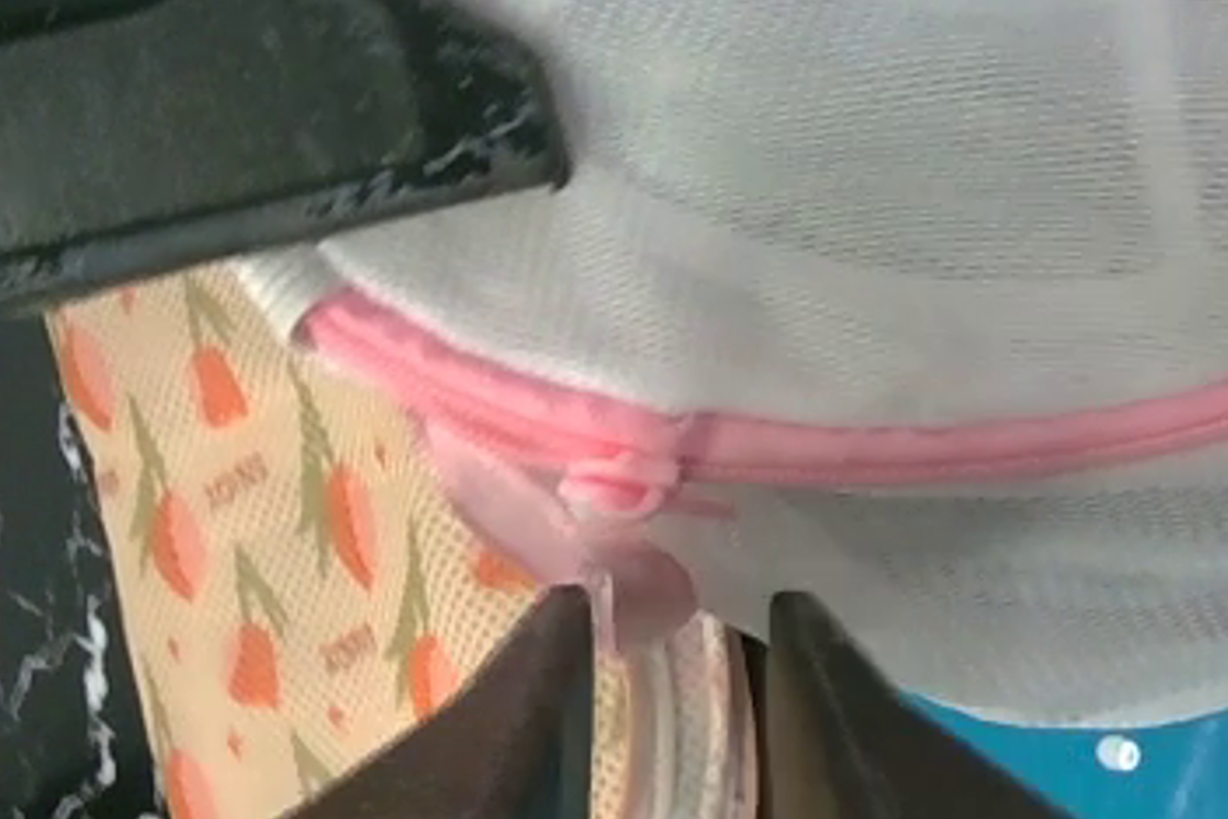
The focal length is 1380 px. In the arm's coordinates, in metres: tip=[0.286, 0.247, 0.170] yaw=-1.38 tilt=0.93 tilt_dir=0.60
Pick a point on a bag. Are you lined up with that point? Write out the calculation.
Bag: pixel (1131, 113)
Going straight down, the gripper lands at: (672, 620)
Gap right in the picture ≈ 0.049 m
Gap up in the picture ≈ 0.049 m
Picture right, in the arm's axes = (cos(yaw), sin(yaw)) = (cos(-1.38), sin(-1.38)) = (0.190, -0.982)
Picture up, in the arm's axes = (-sin(yaw), cos(yaw)) = (0.982, 0.190)
Move = gap right × picture right + gap up × picture up = 0.049 × (0.190, -0.982) + 0.049 × (0.982, 0.190) = (0.057, -0.039) m
Goal = tip + move = (0.286, 0.247) + (0.057, -0.039) = (0.343, 0.208) m
Distance to move = √(0.057² + (-0.039)²) = 0.069 m
Lined up (within 0.02 m)? 0.069 ≥ 0.02, so no
